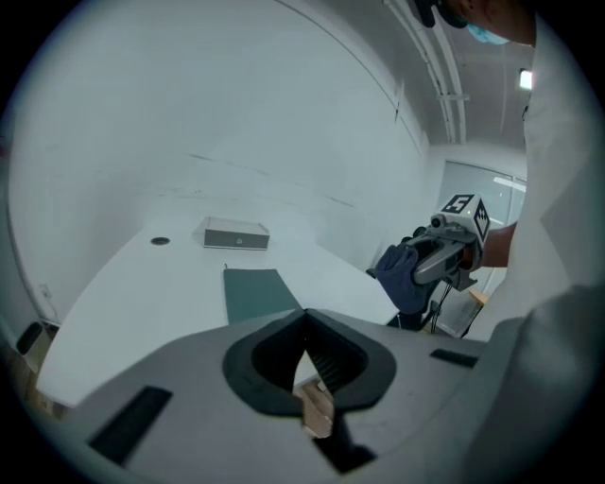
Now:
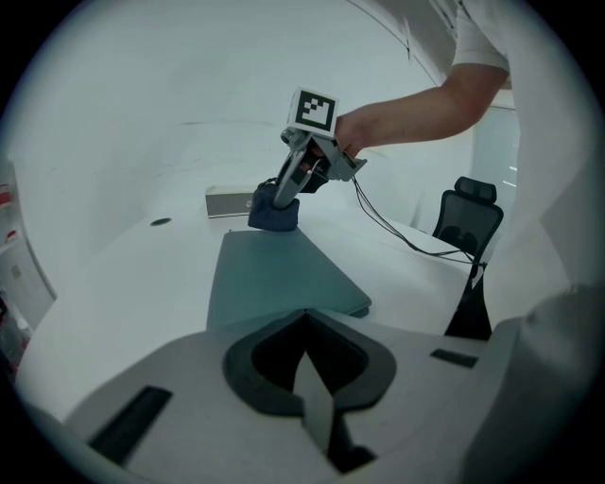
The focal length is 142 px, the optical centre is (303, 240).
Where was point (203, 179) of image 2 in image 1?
[198, 208]
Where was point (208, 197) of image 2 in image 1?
[207, 230]
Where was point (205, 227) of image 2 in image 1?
[200, 254]
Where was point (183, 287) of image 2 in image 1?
[204, 308]
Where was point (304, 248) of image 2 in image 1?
[279, 288]
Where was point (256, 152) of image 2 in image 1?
[249, 195]
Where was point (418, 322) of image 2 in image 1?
hidden
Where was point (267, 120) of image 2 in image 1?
[263, 170]
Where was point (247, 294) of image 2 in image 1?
[248, 315]
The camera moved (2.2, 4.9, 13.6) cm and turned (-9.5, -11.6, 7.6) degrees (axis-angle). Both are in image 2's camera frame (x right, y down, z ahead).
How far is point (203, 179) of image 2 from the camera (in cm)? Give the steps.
Same point in image 1: (198, 208)
Lens distortion: too large to triangulate
Depth by eye ≈ 42.3 cm
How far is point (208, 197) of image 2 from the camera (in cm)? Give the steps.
Same point in image 1: (207, 230)
Lens distortion: too large to triangulate
Depth by eye ≈ 34.6 cm
